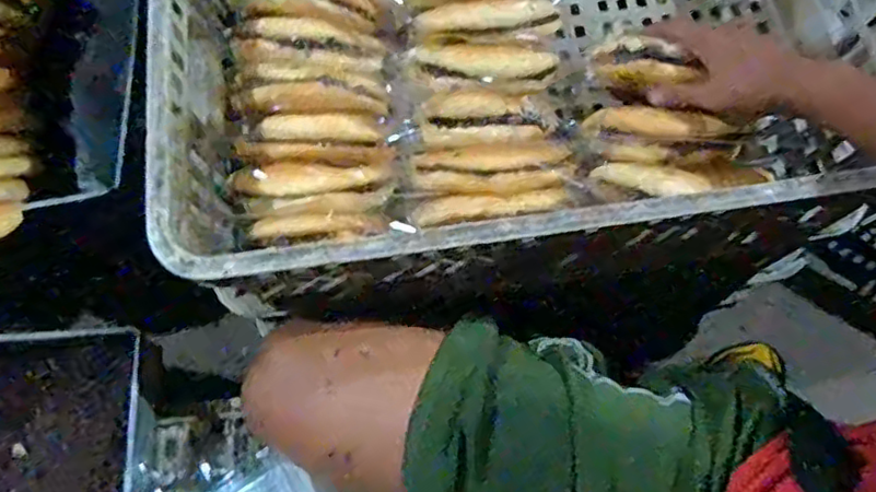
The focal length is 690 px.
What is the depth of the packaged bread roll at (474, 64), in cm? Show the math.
Opposite edges: (409, 63), (558, 65)
True size ≈ 14.1 cm
Apparent size = sqrt((558 - 409)^2 + (65 - 63)^2) = 149 px
Depth = focal length * true size / apparent size = 690 * 14.1 / 149 = 65.3 cm
